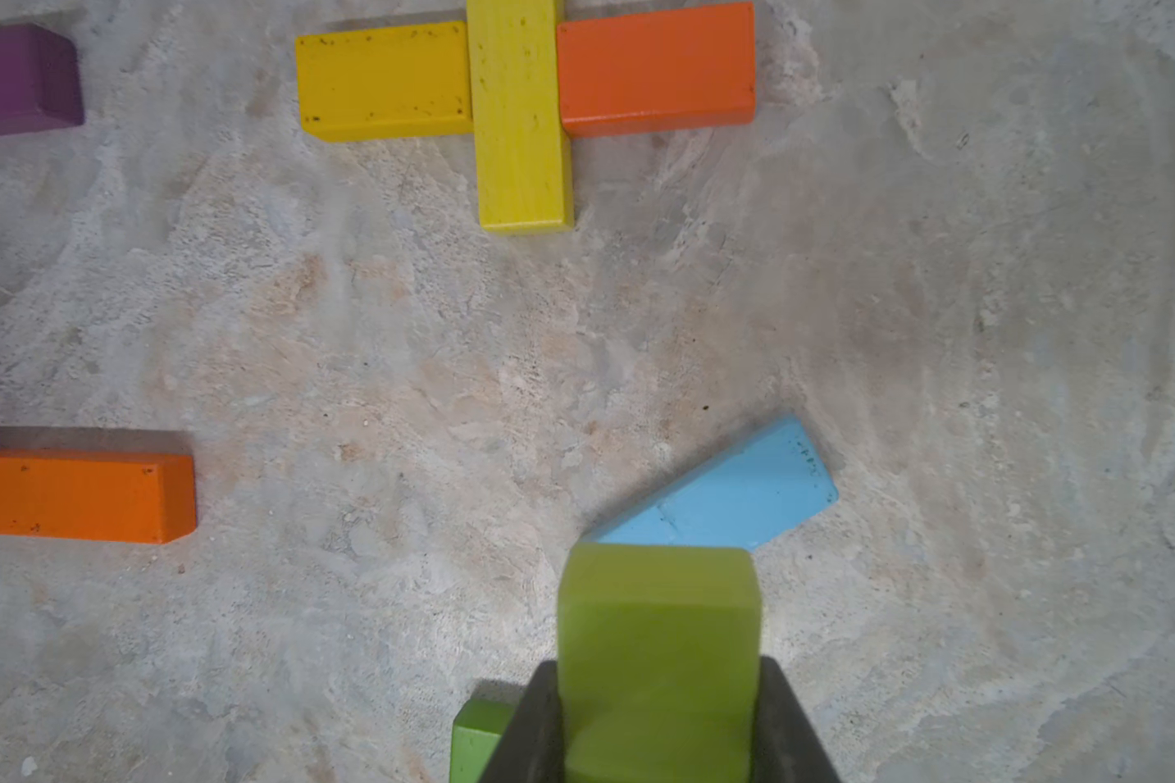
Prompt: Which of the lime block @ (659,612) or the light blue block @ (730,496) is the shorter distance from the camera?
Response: The lime block.

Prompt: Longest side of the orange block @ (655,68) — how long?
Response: 6.2cm.

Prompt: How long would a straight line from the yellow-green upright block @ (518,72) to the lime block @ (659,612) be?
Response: 16.3cm.

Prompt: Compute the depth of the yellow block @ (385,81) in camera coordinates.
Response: 18.3cm.

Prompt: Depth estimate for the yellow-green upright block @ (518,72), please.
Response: 17.7cm.

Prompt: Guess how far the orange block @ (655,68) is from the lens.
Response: 17.1cm.

